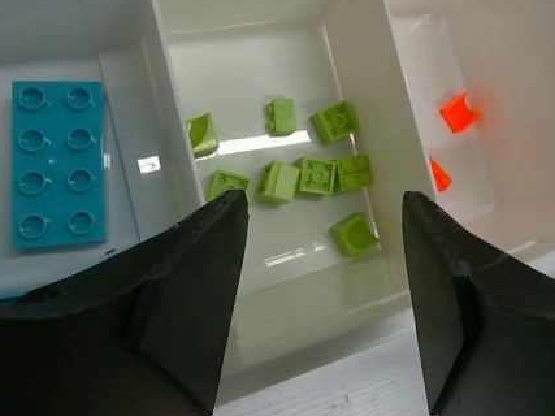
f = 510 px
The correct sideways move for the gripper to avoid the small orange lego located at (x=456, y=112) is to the left.
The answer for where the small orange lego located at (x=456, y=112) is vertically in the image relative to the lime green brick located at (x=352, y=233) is up.
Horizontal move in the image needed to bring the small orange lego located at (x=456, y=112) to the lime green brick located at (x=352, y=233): left.
